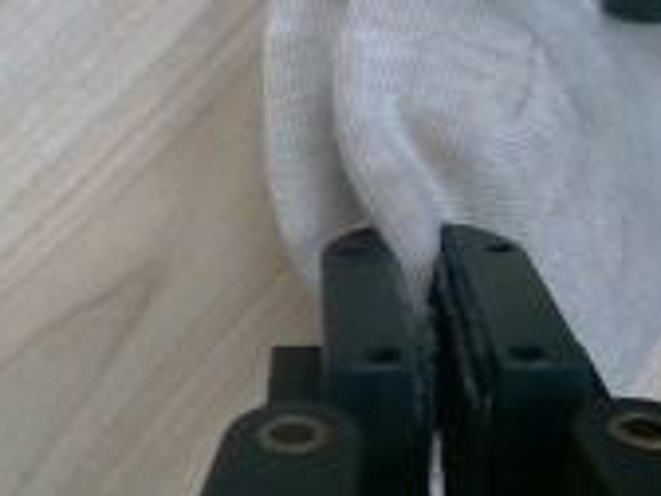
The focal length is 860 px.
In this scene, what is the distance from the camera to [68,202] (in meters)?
0.128

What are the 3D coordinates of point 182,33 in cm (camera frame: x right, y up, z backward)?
(-2.2, 3.2, -13.3)

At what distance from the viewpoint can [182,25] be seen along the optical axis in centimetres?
13.3

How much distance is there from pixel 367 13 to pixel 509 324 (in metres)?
0.040

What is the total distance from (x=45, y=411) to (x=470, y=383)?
72 millimetres

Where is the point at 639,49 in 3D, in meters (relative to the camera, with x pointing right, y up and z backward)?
(0.052, 0.033, -0.146)

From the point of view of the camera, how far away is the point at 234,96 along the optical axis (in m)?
0.134

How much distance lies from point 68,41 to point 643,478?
0.334 ft

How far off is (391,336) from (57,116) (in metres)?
0.072

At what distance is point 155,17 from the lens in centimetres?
13.2

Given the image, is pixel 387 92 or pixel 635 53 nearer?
pixel 387 92

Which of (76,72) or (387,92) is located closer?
(387,92)

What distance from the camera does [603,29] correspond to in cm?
14.1

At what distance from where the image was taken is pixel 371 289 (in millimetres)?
87

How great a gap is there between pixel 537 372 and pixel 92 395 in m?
0.077

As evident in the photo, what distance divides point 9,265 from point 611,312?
0.299ft

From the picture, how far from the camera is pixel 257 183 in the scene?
0.442 feet

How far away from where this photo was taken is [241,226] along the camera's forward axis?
134 millimetres

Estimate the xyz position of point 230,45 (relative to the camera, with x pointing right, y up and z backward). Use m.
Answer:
(-0.015, 0.031, -0.134)

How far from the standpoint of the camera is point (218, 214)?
5.24 inches
